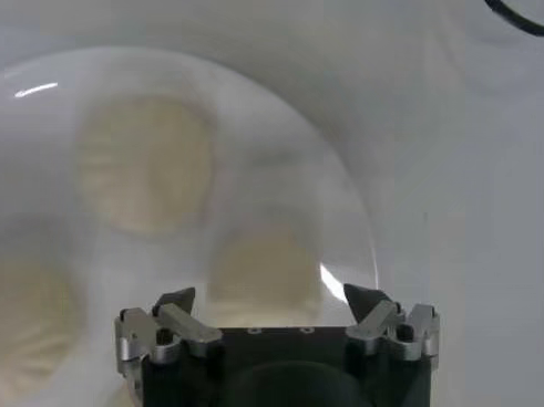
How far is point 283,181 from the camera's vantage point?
254 mm

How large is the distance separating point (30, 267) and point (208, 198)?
115 millimetres

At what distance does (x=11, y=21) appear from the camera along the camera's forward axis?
21.1cm

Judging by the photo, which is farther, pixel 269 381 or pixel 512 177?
pixel 512 177

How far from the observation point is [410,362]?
0.480 feet

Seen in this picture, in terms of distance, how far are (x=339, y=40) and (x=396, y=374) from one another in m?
0.237

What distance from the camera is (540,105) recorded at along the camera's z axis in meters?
0.346

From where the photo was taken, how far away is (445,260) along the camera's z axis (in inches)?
12.38

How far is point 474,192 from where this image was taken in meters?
0.323

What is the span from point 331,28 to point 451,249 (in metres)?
0.206

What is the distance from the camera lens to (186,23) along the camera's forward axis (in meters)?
0.245

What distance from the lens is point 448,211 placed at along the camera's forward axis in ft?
1.032

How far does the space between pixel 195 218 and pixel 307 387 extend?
0.143m

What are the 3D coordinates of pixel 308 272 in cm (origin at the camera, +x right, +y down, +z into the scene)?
(2.6, 5.0, 26.4)

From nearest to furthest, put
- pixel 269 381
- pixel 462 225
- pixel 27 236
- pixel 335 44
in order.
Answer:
pixel 269 381
pixel 27 236
pixel 335 44
pixel 462 225

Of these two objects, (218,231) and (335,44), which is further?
(335,44)

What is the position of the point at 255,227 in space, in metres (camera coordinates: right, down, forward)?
(-0.012, 0.017, 0.253)

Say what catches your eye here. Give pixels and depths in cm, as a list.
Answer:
- buns (142, 160): 22.7 cm
